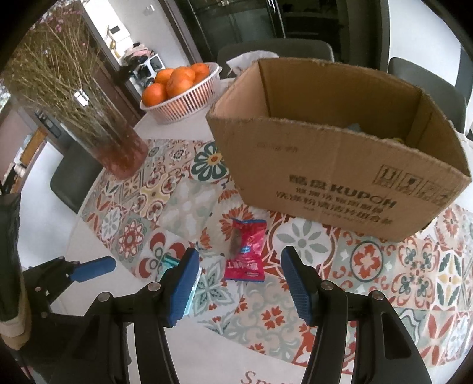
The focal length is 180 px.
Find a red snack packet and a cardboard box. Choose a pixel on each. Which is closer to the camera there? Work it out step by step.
Red snack packet: at (245, 251), depth ≈ 20.3 cm
Cardboard box: at (340, 177), depth ≈ 12.8 cm
Comparison: 12.8 < 20.3
Closer to the camera: cardboard box
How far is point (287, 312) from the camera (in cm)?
18.4
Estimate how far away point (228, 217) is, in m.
0.27
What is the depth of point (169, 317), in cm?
6.3
